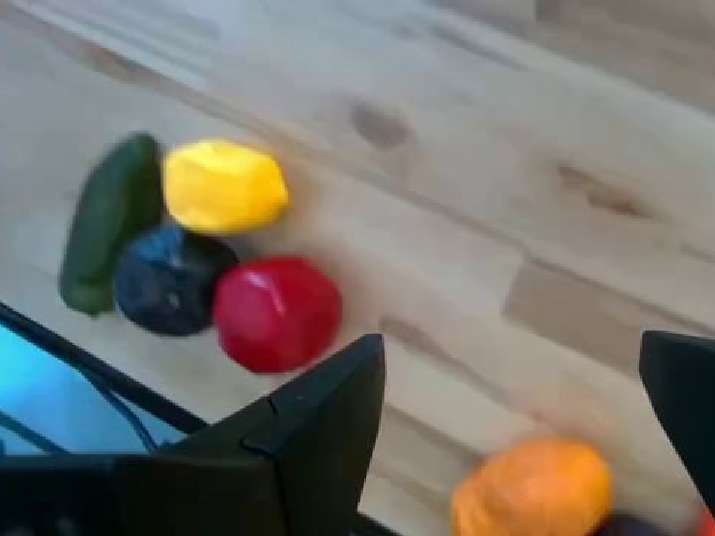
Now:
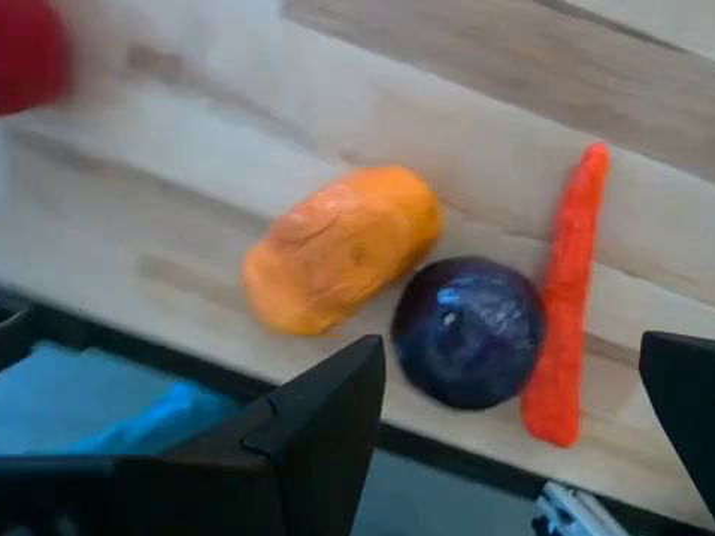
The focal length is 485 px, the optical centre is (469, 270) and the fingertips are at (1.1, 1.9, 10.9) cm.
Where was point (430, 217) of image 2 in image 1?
[607, 491]
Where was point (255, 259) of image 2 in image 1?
[469, 510]
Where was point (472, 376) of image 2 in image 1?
out of view
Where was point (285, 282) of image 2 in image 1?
out of view
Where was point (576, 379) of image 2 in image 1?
out of view
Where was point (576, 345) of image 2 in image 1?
out of view
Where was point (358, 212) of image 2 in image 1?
[556, 500]
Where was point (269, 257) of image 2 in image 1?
[481, 516]
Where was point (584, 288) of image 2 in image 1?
out of view
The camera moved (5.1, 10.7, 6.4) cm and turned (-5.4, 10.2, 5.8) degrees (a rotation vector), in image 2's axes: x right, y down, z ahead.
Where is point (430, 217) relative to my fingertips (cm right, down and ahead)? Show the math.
Same point in image 1: (607, 491)
Lens distortion: small
With the camera's turn undone = (607, 491) rotated by (5.4, -10.2, -5.8) degrees = (532, 422)
Shift in y = 422 - 217 = 205 px
Pixels from centre = 422 - 270 = 152 px
Depth = (focal length * move down - pixels from centre * move ahead) / shift = (485 * 10.7 - 152 * 6.4) / 205 = (5189.5 - 972.8) / 205 = 4216.7 / 205 = 20.6 cm
Right of the camera = (x - centre x) * depth / focal length = (430 - 469) * 20.6 / 485 = -1.7 cm
Down from the camera = (y - centre y) * depth / focal length = (217 - 270) * 20.6 / 485 = -2.3 cm
From the fingertips = (right, down, depth) - fingertips = (-1.7, -2.3, 20.6) - (1.1, 1.9, 10.9) = (-2.8, -4.2, 9.7) cm
Between the fingers? no
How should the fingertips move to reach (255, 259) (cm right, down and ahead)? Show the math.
Same point in image 1: (469, 510)
Lens distortion: small
With the camera's turn undone = (469, 510) rotated by (5.4, -10.2, -5.8) degrees = (405, 461)
Shift in y = 461 - 259 = 202 px
Pixels from centre = 461 - 270 = 191 px
Depth = (focal length * move down - pixels from centre * move ahead) / shift = (485 * 10.7 - 191 * 6.4) / 202 = (5189.5 - 1222.4) / 202 = 3967.1 / 202 = 19.6 cm
Right of the camera = (x - centre x) * depth / focal length = (255 - 469) * 19.6 / 485 = -8.6 cm
Down from the camera = (y - centre y) * depth / focal length = (259 - 270) * 19.6 / 485 = -0.4 cm
From the fingertips = (right, down, depth) - fingertips = (-8.6, -0.4, 19.6) - (1.1, 1.9, 10.9) = (-9.7, -2.3, 8.7) cm
Between the fingers? no
